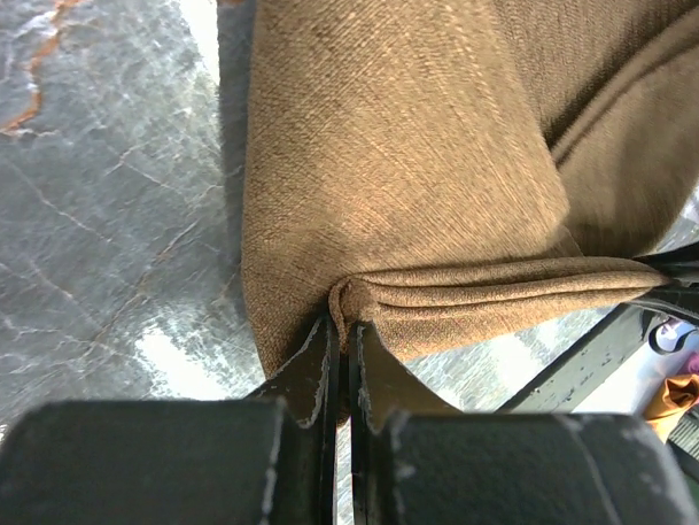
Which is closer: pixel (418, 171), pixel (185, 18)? Pixel (185, 18)
